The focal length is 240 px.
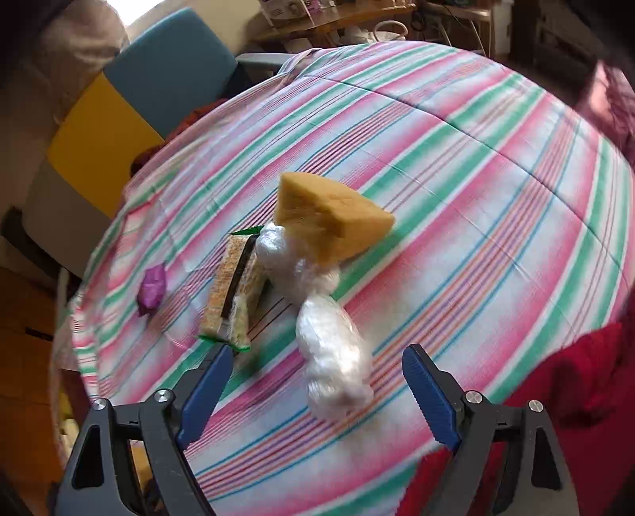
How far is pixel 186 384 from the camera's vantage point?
2.93 inches

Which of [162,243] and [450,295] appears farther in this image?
[162,243]

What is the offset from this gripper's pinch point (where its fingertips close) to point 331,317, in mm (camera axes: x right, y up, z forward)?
(8, 14, 9)

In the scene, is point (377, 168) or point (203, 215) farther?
point (203, 215)

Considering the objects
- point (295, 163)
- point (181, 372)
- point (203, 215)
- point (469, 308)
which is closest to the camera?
point (469, 308)

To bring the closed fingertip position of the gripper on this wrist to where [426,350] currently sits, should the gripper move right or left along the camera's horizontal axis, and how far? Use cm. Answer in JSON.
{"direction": "right", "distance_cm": 6.9}

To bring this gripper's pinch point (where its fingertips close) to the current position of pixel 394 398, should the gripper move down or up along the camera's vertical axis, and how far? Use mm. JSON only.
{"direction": "down", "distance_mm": 40}

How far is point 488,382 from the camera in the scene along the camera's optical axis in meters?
0.117

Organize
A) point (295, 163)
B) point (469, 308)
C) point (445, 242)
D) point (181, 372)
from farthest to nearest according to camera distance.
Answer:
point (295, 163) > point (181, 372) > point (445, 242) > point (469, 308)

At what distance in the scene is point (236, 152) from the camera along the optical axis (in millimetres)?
288

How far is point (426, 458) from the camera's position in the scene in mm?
113

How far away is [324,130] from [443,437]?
291 millimetres

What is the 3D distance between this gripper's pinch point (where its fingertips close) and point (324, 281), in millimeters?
48

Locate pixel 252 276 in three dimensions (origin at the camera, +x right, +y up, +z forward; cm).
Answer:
(-4.8, 0.1, 18.0)

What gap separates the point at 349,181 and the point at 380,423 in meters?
0.196

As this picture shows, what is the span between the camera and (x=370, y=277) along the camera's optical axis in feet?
0.563

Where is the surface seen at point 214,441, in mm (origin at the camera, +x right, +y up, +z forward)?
(-90, -144, 165)

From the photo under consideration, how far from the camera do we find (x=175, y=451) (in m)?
0.045

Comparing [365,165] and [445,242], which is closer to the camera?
[445,242]

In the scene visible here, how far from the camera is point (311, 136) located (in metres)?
0.248

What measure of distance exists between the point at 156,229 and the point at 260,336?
0.249m

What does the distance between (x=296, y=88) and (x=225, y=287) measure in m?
0.342

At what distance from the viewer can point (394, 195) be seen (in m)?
0.187

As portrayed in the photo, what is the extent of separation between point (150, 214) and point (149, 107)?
0.588m

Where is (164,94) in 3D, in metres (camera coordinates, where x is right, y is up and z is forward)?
(-0.506, 0.615, 0.520)

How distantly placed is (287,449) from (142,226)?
38.1 cm

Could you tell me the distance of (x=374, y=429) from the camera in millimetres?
133
